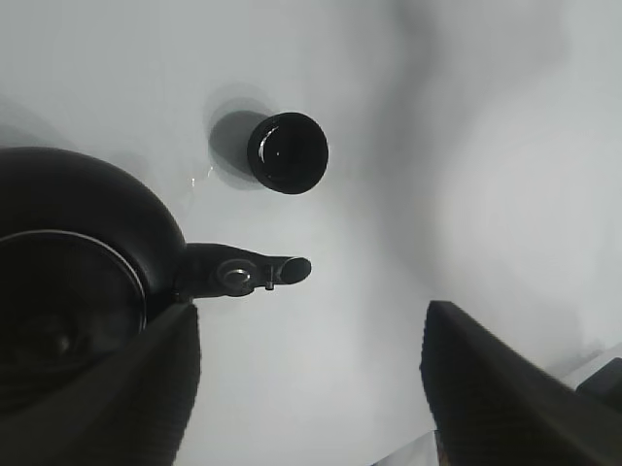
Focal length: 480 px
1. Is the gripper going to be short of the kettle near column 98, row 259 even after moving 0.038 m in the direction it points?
Yep.
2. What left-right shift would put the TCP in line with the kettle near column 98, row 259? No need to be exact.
8 cm to the left.
